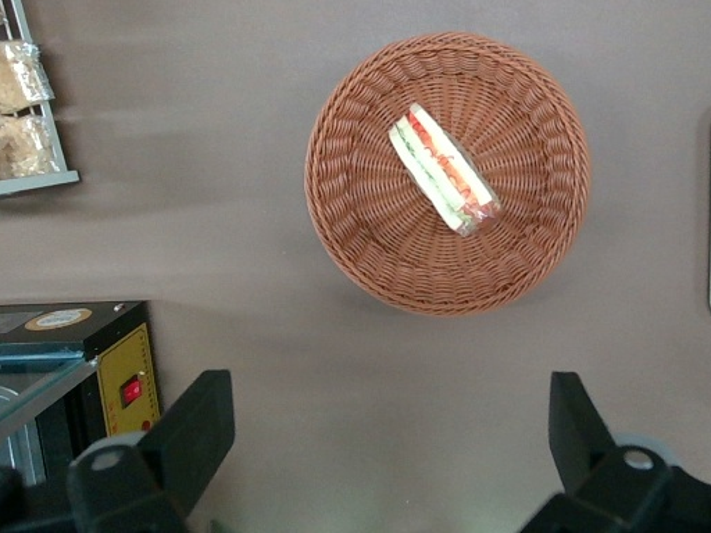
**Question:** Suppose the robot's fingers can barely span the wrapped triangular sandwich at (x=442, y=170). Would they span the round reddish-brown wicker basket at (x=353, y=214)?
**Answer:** no

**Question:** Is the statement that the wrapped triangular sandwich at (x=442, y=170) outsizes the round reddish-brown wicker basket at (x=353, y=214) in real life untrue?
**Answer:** yes

